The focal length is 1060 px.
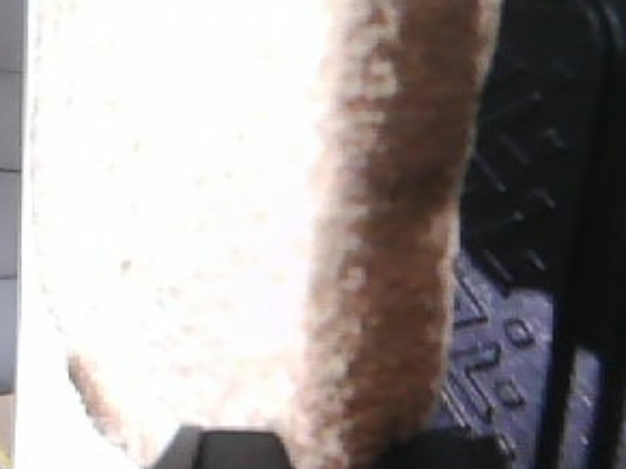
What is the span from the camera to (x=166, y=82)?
142mm

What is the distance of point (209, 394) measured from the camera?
0.444ft

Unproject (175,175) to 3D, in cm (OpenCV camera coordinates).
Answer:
(-1.8, -0.8, 14.2)

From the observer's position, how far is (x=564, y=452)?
19.5 cm

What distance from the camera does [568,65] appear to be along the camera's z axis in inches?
7.44

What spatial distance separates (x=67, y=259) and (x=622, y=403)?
3.88 inches

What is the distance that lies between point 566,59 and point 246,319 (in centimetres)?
9.3

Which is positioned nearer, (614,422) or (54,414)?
(614,422)

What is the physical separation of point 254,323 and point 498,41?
0.10 meters

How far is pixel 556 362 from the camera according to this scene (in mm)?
196

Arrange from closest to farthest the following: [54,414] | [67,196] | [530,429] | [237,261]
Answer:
[237,261] < [67,196] < [530,429] < [54,414]

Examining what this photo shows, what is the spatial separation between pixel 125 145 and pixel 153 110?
11mm

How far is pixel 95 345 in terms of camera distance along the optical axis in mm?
169

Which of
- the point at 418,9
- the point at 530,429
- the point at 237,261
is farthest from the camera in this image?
the point at 530,429

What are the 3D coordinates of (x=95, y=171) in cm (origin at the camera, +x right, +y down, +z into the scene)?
(-3.4, -1.0, 16.5)

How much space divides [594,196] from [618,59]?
24 millimetres

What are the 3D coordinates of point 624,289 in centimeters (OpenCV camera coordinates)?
(5.4, 1.0, 18.2)

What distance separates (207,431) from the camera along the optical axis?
0.375 feet

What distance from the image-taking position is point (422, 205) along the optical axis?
104 millimetres

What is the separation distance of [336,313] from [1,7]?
109.9 cm

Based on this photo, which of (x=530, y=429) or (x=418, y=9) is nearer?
(x=418, y=9)

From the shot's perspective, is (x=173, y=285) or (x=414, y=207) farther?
(x=173, y=285)

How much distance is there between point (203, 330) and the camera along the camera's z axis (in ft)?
0.45
